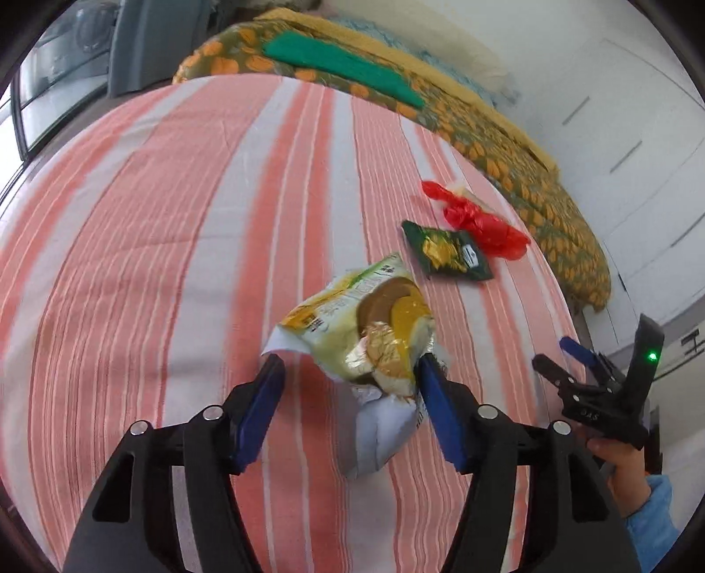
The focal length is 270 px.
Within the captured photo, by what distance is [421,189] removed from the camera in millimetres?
264

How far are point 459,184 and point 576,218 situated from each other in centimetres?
112.3

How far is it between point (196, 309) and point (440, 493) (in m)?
0.163

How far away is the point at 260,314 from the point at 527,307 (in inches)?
10.70

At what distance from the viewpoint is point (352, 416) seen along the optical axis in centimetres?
12.3

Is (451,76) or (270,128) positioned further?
(451,76)

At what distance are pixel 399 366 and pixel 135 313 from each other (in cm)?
12.3

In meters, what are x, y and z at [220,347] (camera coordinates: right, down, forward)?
(-0.060, 0.024, 0.111)

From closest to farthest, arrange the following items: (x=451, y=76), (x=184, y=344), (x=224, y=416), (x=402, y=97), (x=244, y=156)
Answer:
1. (x=224, y=416)
2. (x=184, y=344)
3. (x=244, y=156)
4. (x=402, y=97)
5. (x=451, y=76)

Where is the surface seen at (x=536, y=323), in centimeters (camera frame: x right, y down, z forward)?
(20.8, 3.2, 25.2)

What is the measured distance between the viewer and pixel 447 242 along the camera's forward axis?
20.1 cm

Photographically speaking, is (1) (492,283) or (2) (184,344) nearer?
(2) (184,344)

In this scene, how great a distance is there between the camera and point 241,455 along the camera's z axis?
0.203 feet

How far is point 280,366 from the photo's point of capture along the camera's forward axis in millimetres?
108

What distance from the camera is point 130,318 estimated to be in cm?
9.4

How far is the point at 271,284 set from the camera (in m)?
0.138

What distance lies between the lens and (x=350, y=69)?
39.0 centimetres

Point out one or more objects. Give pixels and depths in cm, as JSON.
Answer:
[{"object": "yellow snack wrapper", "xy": [370, 335], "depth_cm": 10.6}]
